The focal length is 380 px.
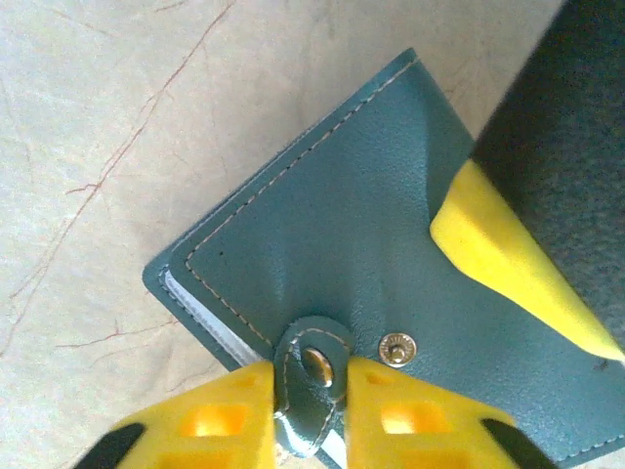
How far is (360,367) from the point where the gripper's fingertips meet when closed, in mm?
16

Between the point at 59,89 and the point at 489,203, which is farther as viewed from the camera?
the point at 59,89

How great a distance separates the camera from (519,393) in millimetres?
96

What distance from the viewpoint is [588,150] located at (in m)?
0.04

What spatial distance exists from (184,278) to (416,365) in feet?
0.19

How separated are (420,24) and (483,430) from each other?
0.284 ft

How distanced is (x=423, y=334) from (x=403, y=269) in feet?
0.06

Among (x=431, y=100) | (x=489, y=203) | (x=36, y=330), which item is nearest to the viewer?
(x=489, y=203)

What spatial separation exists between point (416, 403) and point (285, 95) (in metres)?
0.07

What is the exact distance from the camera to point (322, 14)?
8.8cm

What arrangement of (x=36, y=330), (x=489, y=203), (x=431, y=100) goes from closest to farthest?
1. (x=489, y=203)
2. (x=431, y=100)
3. (x=36, y=330)

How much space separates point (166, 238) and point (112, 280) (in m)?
0.02

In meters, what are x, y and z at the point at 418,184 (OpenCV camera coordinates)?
(0.024, -0.011, 0.082)

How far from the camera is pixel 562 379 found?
98mm

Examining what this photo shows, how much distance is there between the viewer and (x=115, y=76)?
8.7 cm

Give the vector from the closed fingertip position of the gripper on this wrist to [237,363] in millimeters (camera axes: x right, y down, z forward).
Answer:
(-18, -3, 2)

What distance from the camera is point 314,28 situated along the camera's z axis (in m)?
0.09

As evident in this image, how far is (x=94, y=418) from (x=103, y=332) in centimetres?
2.7

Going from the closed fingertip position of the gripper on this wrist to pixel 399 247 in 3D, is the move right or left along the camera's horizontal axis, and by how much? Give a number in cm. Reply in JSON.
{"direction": "right", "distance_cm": 2.0}

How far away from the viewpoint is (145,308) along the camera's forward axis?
101 millimetres

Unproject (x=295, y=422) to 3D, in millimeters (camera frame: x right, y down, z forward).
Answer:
(-2, 40, 82)

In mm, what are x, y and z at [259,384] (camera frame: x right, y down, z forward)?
(-10, 30, 78)

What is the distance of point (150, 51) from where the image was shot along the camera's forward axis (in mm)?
87

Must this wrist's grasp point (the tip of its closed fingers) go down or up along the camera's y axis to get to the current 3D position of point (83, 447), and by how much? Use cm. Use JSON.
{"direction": "down", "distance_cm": 2.6}

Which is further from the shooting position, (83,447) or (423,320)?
(83,447)

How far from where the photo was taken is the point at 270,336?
0.09 m

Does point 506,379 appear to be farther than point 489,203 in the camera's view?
Yes
